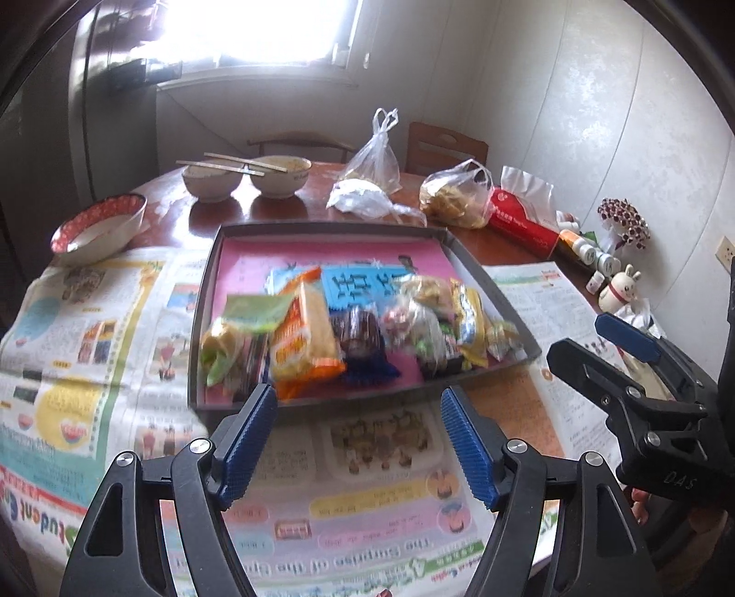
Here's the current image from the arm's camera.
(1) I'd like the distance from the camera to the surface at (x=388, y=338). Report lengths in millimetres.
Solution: 220 mm
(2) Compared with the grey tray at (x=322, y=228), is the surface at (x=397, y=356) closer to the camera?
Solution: Yes
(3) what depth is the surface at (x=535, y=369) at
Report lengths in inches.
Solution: 10.8 in
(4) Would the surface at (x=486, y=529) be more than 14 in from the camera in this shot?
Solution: No
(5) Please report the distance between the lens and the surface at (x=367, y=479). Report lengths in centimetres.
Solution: 17.2 cm
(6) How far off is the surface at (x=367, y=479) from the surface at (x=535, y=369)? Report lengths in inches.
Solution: 8.8 in
